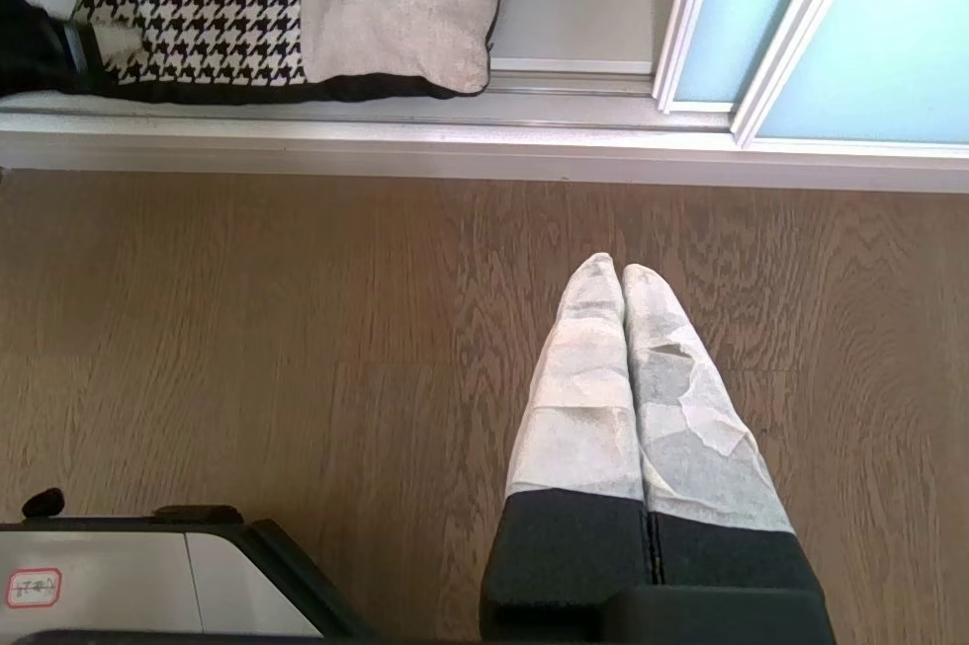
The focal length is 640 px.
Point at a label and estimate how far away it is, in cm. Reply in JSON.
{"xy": [34, 588], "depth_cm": 42.0}
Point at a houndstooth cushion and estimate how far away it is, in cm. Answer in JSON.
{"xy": [210, 5], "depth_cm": 61.8}
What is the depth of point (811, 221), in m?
0.78
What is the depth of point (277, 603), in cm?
42.9
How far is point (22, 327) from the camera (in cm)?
73.5
